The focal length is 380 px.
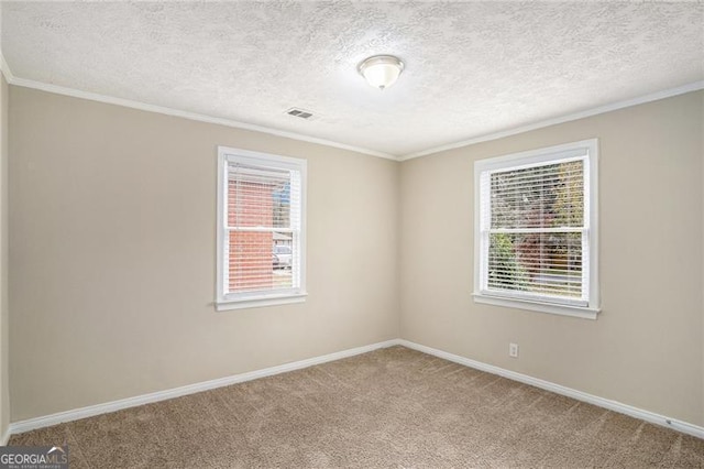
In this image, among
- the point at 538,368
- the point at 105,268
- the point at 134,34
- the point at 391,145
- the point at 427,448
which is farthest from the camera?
the point at 391,145

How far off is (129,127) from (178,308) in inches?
63.6

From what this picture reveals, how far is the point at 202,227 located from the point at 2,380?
5.70ft

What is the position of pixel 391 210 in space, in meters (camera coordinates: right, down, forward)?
(0.52, -0.32, 5.14)

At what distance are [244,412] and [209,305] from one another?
41.0 inches

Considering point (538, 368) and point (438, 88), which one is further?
point (538, 368)

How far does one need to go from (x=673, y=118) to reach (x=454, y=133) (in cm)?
180

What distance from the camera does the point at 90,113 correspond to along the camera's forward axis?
3062mm

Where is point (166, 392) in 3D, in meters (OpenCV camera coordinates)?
(-1.63, 1.38, 3.37)

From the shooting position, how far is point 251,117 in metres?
3.64

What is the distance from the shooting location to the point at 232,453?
2520mm

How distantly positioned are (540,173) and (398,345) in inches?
108

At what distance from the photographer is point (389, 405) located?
326cm

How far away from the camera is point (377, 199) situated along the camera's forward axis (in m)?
4.99

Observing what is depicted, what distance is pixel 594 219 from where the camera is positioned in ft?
10.8

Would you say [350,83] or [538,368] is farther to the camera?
[538,368]

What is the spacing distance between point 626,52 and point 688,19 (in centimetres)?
35

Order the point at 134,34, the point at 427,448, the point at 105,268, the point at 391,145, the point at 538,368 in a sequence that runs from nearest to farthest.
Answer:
the point at 134,34 → the point at 427,448 → the point at 105,268 → the point at 538,368 → the point at 391,145

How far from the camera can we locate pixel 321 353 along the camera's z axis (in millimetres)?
4422

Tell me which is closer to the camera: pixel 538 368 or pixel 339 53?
pixel 339 53

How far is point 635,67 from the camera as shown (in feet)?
8.29

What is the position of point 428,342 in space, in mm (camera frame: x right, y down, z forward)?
(949, 1346, 4766)

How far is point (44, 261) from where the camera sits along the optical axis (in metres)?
2.87
